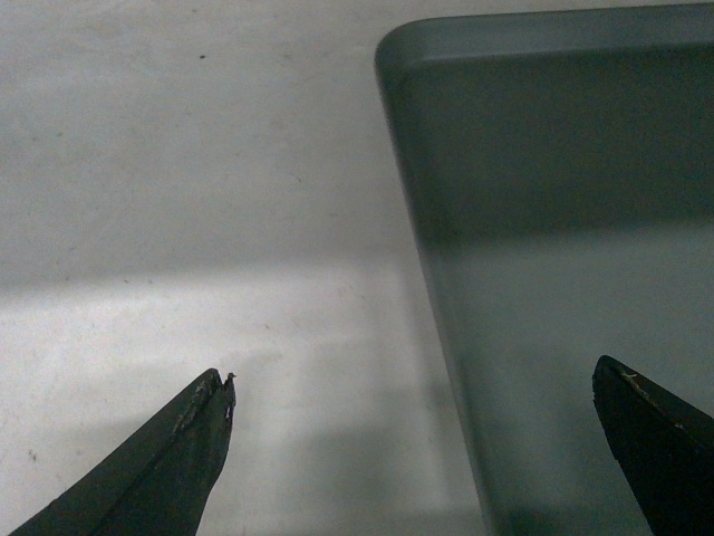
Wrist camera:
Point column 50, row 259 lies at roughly 0.153 metres from the camera.
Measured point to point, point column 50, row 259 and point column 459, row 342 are 0.139 metres apart.
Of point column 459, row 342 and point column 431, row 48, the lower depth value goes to point column 459, row 342.
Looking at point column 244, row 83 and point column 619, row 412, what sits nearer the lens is point column 619, row 412.
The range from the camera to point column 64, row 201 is 0.169 metres.
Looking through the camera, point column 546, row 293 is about 0.142 metres away.
